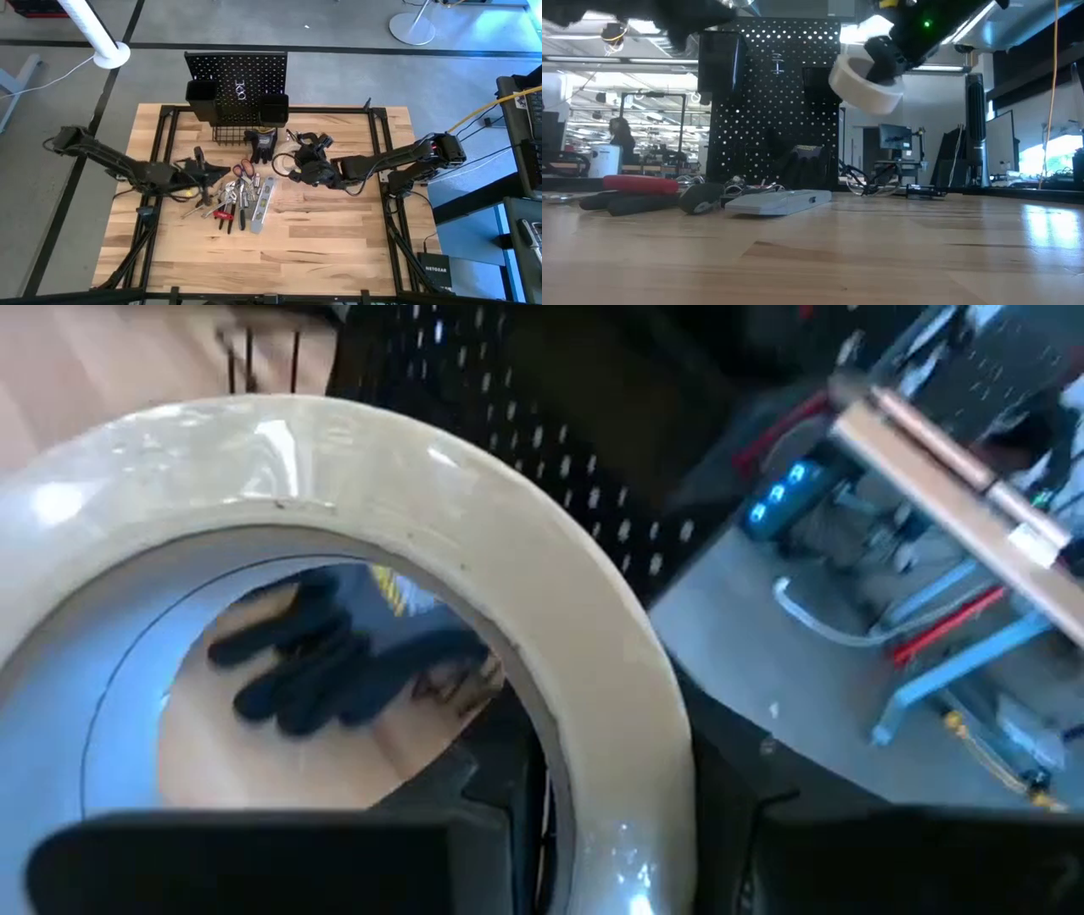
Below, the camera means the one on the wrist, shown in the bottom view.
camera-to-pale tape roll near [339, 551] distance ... 0.08 meters
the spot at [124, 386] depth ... 0.37 meters
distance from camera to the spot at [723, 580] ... 2.35 meters
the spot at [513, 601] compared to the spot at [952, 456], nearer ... the spot at [513, 601]
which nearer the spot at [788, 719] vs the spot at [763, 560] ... the spot at [788, 719]
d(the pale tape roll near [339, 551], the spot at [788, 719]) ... 2.08 meters
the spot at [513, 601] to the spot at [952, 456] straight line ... 2.39 meters
